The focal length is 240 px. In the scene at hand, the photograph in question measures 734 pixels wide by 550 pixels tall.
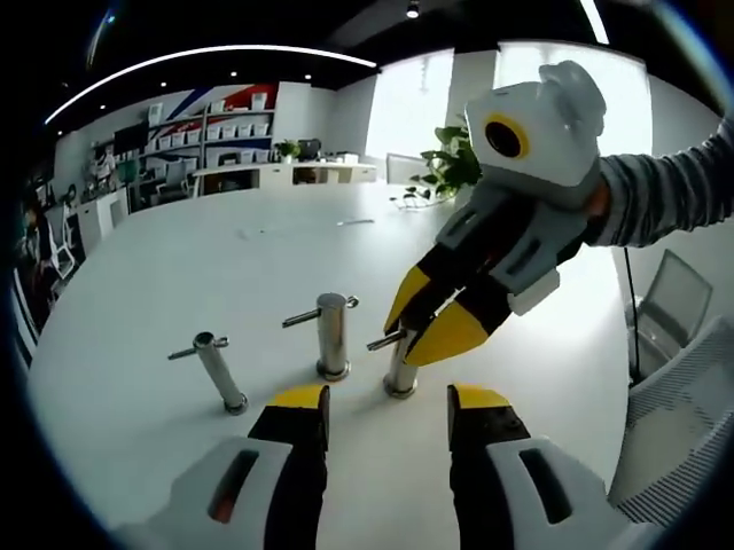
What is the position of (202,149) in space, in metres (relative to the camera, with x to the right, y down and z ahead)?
(-3.224, -2.341, 2.969)

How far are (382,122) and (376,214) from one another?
374.7 centimetres

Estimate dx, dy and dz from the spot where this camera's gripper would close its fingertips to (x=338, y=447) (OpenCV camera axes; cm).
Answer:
(-3.0, 4.4, 0.6)

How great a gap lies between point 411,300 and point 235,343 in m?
0.155

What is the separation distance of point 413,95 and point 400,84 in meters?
0.422

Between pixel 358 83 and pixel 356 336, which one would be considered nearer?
pixel 356 336

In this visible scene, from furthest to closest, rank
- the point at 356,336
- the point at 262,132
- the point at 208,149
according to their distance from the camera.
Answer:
the point at 262,132
the point at 208,149
the point at 356,336

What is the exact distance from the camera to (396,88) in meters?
3.018

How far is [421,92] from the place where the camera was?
105.51 inches

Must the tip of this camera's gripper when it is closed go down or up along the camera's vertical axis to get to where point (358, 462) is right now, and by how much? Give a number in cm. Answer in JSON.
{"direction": "down", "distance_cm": 4.9}

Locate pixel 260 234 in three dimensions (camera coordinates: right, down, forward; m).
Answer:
(-0.225, -0.085, 0.405)

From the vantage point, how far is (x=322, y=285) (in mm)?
281

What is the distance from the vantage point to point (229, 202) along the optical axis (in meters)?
0.631

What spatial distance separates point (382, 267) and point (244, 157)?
15.459ft

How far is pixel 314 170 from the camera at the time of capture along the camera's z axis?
337.2 cm

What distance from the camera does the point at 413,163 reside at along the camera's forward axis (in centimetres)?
165.7

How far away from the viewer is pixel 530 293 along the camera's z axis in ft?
0.354

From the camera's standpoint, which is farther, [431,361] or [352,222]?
[352,222]

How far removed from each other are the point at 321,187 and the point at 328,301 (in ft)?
3.000

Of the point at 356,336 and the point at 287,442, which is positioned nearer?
the point at 287,442

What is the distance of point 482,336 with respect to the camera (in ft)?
0.385

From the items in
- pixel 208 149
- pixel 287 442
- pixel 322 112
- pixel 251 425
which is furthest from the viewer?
pixel 322 112

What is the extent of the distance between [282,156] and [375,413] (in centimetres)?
323.1

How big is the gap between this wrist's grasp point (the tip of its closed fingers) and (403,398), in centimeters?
5.5

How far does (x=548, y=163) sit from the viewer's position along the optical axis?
8.6 cm

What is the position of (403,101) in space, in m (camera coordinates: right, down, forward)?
(0.312, -2.746, 2.984)

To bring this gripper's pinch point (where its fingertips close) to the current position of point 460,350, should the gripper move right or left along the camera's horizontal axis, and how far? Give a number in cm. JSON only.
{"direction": "right", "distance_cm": 3.8}
